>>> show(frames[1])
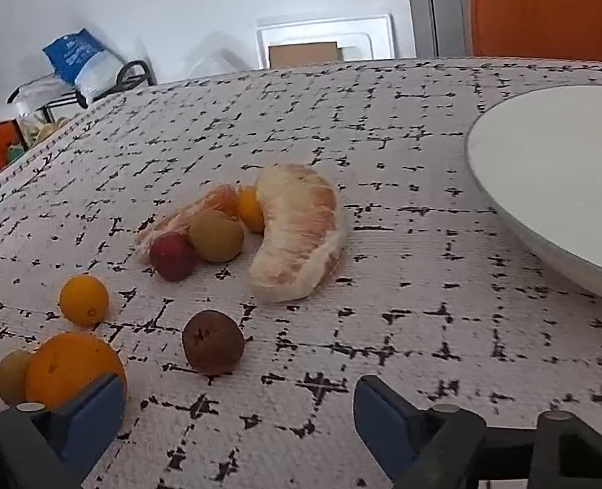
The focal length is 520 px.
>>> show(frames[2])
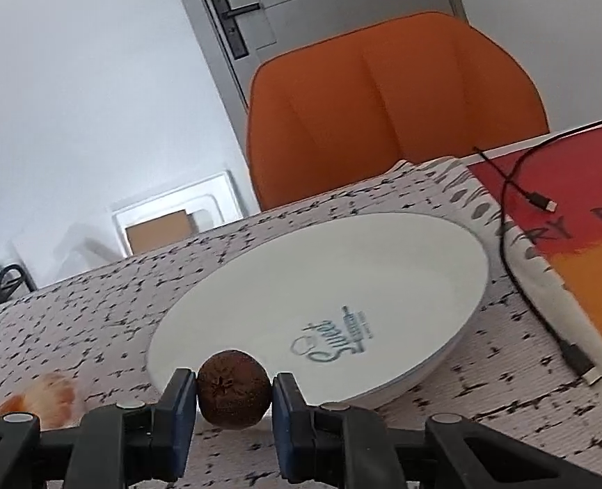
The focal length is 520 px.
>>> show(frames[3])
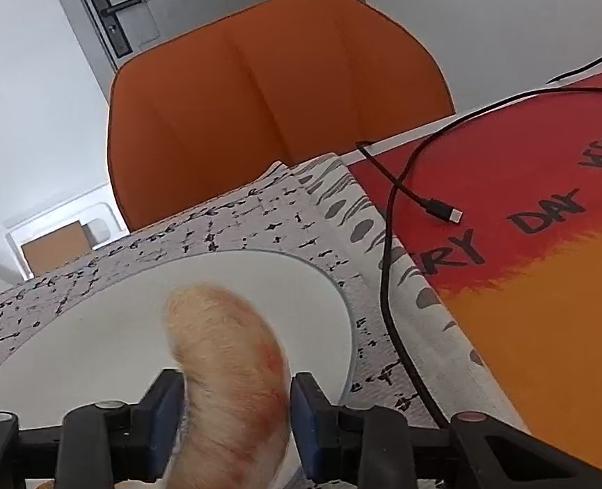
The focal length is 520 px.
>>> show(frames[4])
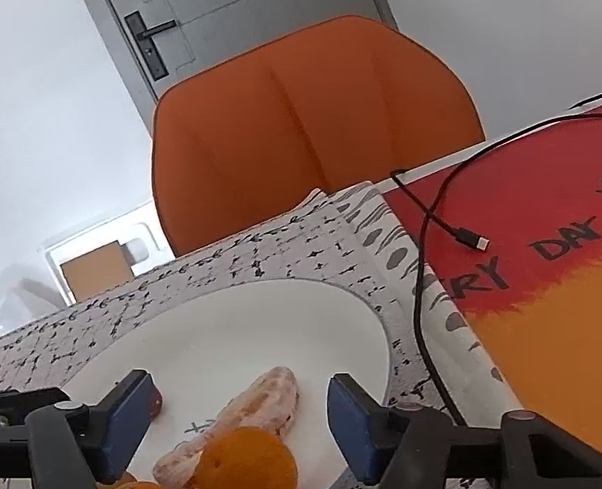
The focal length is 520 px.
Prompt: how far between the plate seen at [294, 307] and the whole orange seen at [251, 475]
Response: 13.0 cm

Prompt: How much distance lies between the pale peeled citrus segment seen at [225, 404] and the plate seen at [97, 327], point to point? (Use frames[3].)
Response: 18.2 cm

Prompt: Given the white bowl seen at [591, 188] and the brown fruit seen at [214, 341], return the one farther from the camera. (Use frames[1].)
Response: the white bowl

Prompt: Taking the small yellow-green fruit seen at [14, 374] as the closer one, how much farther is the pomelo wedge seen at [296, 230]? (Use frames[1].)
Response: 5.6 cm

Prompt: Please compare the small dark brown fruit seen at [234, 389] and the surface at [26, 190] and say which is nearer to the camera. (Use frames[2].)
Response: the small dark brown fruit seen at [234, 389]

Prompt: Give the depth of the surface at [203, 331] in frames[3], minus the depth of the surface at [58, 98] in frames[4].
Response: -138.6 cm

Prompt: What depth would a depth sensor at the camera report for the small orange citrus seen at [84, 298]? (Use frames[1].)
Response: 23.2 cm

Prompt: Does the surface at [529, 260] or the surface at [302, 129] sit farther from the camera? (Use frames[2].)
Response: the surface at [302, 129]

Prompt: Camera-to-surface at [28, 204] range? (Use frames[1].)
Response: 36.6 cm

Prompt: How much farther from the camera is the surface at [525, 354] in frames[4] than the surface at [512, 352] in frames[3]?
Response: 3.1 cm

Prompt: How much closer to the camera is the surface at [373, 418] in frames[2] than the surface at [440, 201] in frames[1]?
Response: 18.4 cm

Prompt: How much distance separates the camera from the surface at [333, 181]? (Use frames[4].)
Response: 76.9 cm

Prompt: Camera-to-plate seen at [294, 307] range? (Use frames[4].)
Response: 29.2 cm

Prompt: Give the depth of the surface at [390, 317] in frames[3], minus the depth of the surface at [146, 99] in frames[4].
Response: -133.9 cm

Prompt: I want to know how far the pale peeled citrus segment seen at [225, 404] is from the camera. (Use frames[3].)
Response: 12.1 cm

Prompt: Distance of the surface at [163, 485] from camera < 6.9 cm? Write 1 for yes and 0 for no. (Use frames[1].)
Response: 0

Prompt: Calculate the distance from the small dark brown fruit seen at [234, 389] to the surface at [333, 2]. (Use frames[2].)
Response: 167.9 cm

